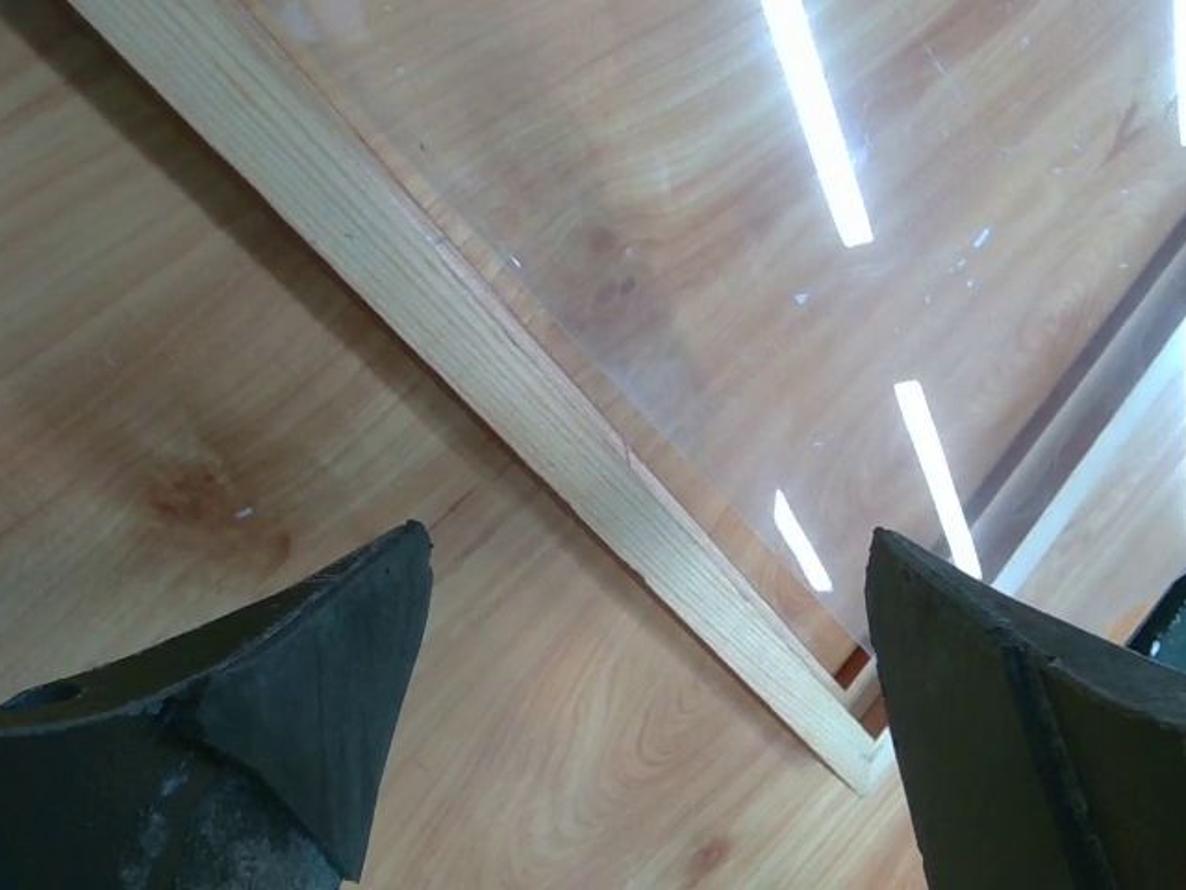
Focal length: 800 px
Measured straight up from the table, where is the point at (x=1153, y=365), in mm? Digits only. 17
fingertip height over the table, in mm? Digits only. 37
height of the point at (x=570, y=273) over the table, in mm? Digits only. 0
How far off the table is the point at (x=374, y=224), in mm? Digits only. 16
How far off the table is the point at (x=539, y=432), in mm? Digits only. 17
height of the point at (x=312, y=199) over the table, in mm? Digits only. 15
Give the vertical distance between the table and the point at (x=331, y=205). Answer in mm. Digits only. 15
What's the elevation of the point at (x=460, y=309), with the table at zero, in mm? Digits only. 16
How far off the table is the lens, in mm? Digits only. 156
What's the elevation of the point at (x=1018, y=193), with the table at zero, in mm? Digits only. 0
